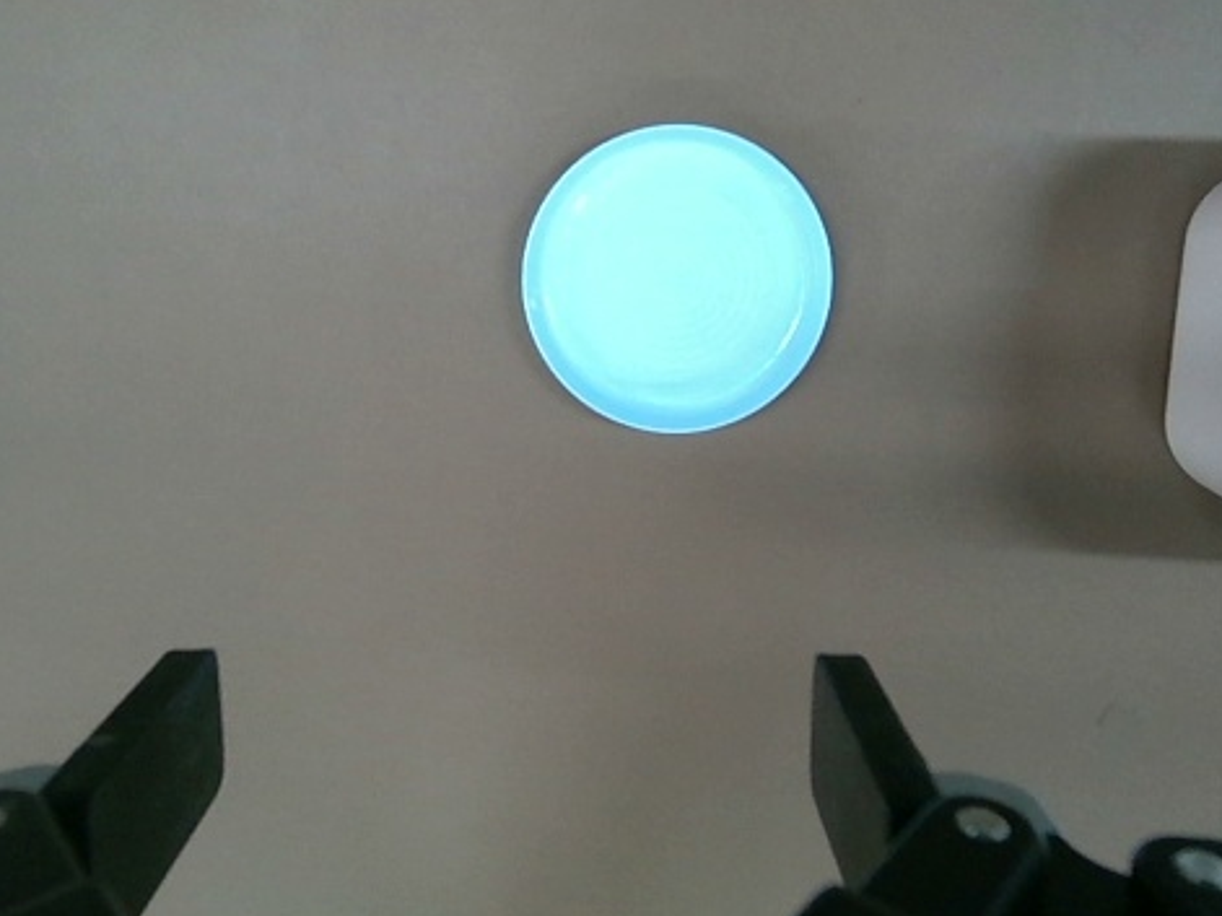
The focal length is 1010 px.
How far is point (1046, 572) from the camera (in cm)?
63.2
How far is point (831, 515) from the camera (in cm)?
63.4
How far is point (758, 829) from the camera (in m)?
0.659
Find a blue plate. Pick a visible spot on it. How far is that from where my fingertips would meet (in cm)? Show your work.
Where the fingertips would meet: at (515, 710), depth ≈ 16.4 cm
Blue plate: at (678, 253), depth ≈ 61.3 cm
Forward = object depth − fingertip depth = 61.3 − 16.4 = 44.9 cm
Right of the fingertips ≈ 7.1 cm
Down from the fingertips ≈ -10.9 cm
Distance = √(forward² + right² + down²) = √(44.9² + 7.1² + (-10.9)²) = 46.7 cm
